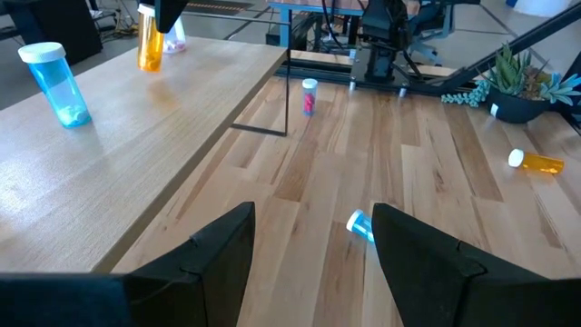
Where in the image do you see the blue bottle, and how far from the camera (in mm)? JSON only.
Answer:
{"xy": [55, 84], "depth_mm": 222}

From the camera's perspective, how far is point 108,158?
0.214m

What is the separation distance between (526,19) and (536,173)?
14.558 ft

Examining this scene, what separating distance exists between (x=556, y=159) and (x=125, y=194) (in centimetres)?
56.4

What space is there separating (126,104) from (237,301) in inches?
10.14

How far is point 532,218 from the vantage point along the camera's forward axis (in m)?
0.373

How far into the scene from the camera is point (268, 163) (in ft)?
1.462

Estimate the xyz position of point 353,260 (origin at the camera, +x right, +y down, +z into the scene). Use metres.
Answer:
(0.067, 0.103, 0.320)

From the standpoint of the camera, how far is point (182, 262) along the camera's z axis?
6.2 cm

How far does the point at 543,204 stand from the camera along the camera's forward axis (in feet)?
1.286

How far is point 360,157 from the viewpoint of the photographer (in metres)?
0.461

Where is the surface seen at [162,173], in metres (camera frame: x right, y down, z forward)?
(-0.090, 0.006, 0.202)

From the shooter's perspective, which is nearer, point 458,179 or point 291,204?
point 291,204

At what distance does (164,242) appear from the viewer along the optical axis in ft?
1.085

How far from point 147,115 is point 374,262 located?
27.1cm

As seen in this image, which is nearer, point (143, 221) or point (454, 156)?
point (143, 221)

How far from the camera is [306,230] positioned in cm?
35.0

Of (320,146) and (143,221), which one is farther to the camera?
(320,146)
